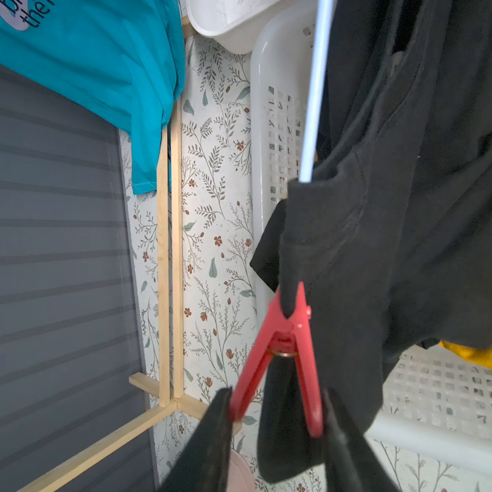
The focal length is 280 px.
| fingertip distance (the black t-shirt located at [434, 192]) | 16 cm |
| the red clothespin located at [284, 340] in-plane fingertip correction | Right: 0 cm, up: 2 cm |
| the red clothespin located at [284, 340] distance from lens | 9 cm |
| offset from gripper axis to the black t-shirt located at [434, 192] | Right: 10 cm, up: 4 cm |
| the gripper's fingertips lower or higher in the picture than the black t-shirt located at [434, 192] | Lower |
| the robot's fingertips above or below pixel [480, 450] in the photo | Above |
